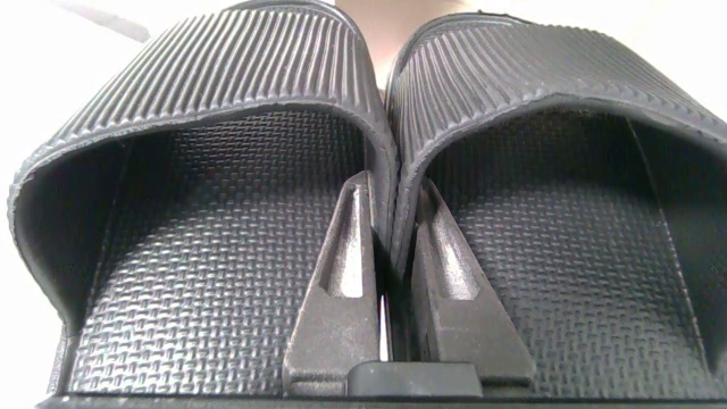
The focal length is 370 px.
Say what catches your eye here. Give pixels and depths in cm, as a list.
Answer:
- black slippers (227, 170): 17.4 cm

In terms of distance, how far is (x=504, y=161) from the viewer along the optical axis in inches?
6.97

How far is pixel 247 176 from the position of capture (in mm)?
173

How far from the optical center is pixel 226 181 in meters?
0.17

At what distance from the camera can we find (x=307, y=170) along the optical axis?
0.17 meters

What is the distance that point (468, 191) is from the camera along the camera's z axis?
0.571ft

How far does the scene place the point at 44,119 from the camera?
3.150 feet

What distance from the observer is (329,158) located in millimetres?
177
